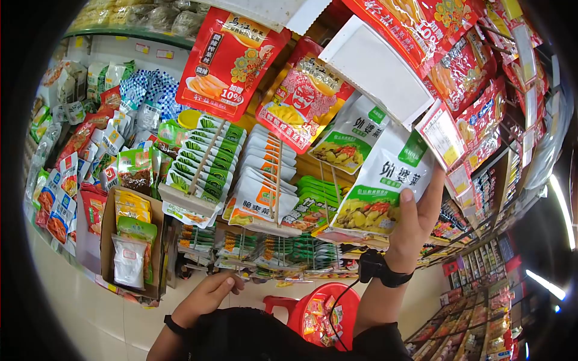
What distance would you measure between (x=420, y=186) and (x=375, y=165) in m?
0.084

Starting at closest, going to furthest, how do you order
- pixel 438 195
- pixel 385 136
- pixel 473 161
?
pixel 385 136 → pixel 438 195 → pixel 473 161

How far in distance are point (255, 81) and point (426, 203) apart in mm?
286

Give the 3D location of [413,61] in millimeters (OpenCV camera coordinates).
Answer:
(94, -104, 112)

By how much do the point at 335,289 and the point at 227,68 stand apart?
129.5 cm

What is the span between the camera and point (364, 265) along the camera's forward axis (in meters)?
0.283

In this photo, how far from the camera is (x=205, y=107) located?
23.9 cm

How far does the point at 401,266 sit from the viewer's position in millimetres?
244

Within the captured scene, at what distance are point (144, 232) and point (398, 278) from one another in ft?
1.974

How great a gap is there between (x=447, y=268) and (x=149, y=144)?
8652 millimetres

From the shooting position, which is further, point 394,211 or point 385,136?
point 394,211

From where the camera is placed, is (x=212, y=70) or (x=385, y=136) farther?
(x=212, y=70)

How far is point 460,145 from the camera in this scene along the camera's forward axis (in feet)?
0.492

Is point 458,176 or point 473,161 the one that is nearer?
point 458,176

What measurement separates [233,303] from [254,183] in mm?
1200

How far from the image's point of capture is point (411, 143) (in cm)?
18.2

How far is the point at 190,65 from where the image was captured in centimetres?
17.7

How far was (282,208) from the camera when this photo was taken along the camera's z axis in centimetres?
36.2

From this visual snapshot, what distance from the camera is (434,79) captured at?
0.161 metres

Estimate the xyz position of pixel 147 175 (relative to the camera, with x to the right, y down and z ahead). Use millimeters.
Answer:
(-454, -19, 394)

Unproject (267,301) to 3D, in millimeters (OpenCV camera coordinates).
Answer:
(-277, 921, 1192)

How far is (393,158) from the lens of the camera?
18.9 centimetres

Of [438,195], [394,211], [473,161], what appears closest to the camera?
[438,195]
